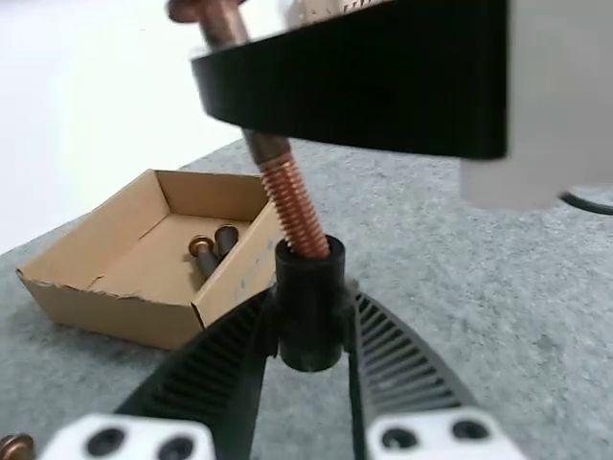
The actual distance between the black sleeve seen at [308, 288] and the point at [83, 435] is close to 2.3 in.
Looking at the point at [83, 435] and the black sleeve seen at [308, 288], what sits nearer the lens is the point at [83, 435].
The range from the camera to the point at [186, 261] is 14.3 in.
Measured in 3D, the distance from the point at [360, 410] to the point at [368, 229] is 11.4 in.
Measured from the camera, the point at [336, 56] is 2.8 in away.
